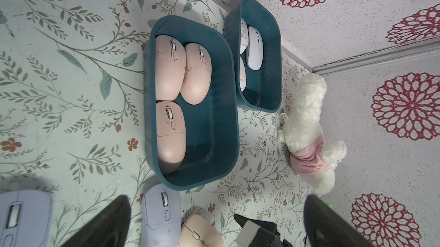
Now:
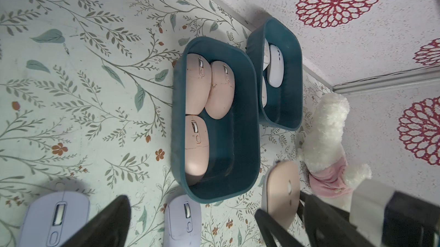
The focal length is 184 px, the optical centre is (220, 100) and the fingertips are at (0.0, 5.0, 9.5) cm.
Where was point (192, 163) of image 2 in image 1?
[168, 151]
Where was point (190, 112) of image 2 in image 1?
[164, 98]
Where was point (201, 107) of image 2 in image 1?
[176, 93]
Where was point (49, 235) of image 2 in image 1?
[2, 239]
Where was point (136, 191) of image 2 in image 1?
[108, 183]
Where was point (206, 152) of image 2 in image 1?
[182, 138]
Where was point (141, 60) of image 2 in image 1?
[104, 43]
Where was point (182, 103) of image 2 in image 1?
[152, 88]
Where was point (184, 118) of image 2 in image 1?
[154, 104]
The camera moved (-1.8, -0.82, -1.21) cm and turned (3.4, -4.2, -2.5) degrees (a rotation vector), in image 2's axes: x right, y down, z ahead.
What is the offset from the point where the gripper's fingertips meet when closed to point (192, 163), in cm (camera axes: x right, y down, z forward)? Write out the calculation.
In image 1: (168, 151)
Lens distortion: small
Without the rotation = (168, 151) rotated by (-3.4, 4.2, 2.5) degrees = (179, 160)
Shift in x = 179 − 192 = -13 px
Pixels from centre = 179 − 220 = -41 px
Depth = (focal length × move right − pixels from centre × move ahead) ÷ shift = (184 × (-1.8) − (-41) × (-1.21)) ÷ (-13) = (-331.2 − 49.61) ÷ (-13) = -380.81 ÷ (-13) = 29.3 cm
Right of the camera ≈ -4.3 cm
Down from the camera ≈ 9.5 cm
From the fingertips = (right, down, depth) − fingertips = (-4.3, 9.5, 29.3) − (0.0, 5.0, 9.5) = (-4.3, 4.5, 19.8) cm
Between the fingers? no
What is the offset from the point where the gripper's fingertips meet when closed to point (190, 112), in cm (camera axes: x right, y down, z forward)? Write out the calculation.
In image 1: (164, 98)
Lens distortion: small
Without the rotation = (164, 98) rotated by (-3.4, 4.2, 2.5) degrees = (178, 107)
Shift in x = 178 − 190 = -12 px
Pixels from centre = 178 − 220 = -42 px
Depth = (focal length × move right − pixels from centre × move ahead) ÷ shift = (184 × (-1.8) − (-42) × (-1.21)) ÷ (-12) = (-331.2 − 50.82) ÷ (-12) = -382.02 ÷ (-12) = 31.8 cm
Right of the camera ≈ -5.0 cm
Down from the camera ≈ 2.0 cm
From the fingertips = (right, down, depth) − fingertips = (-5.0, 2.0, 31.8) − (0.0, 5.0, 9.5) = (-5.0, -3.0, 22.3) cm
Between the fingers? no
